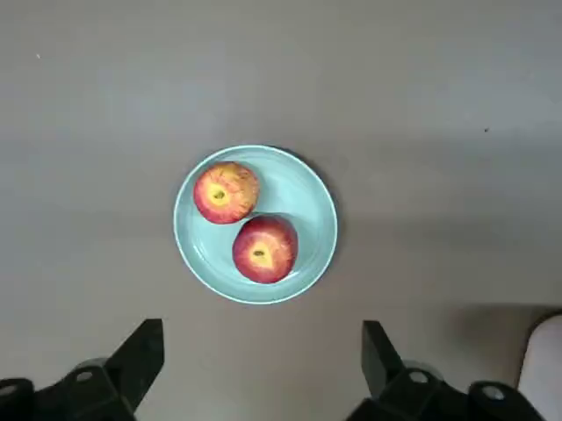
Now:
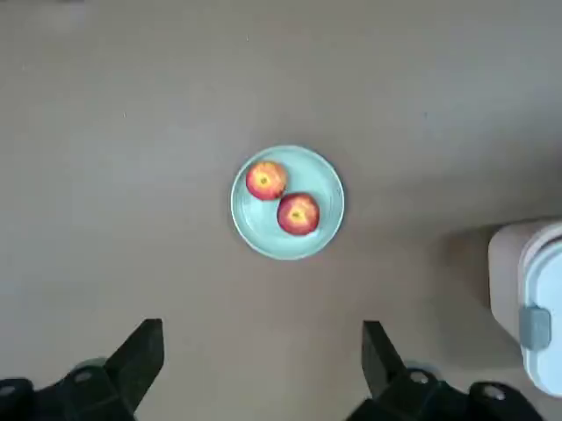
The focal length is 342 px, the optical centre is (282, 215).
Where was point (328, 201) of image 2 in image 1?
[316, 232]
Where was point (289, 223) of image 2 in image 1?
[248, 264]
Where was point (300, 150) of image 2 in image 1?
[284, 153]
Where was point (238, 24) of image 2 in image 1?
out of view
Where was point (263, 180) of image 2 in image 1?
[219, 194]
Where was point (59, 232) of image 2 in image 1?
out of view
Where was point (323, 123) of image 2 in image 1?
[326, 116]
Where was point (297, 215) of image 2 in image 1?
[261, 254]
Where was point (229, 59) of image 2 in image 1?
out of view
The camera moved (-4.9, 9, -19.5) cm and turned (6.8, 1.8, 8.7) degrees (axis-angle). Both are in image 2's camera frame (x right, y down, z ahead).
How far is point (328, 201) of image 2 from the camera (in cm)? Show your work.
Same point in image 1: (316, 232)
Lens distortion: small
Corrected for the turn = (316, 232) rotated by (-6.8, -1.8, -8.7) degrees = (311, 268)
Shift in y = 268 - 201 = 67 px
Pixels from centre = 268 - 215 = 53 px
Depth = (focal length * move down - pixels from centre * move ahead) / shift = (342 * 9 - 53 * (-19.5)) / 67 = (3078 - (-1033.5)) / 67 = 4111.5 / 67 = 61.4 cm
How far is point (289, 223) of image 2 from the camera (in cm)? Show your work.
Same point in image 1: (248, 264)
Lens distortion: small
Corrected for the turn = (248, 264) rotated by (-6.8, -1.8, -8.7) degrees = (247, 312)
Shift in y = 312 - 223 = 89 px
Pixels from centre = 312 - 215 = 97 px
Depth = (focal length * move down - pixels from centre * move ahead) / shift = (342 * 9 - 97 * (-19.5)) / 89 = (3078 - (-1891.5)) / 89 = 4969.5 / 89 = 55.8 cm
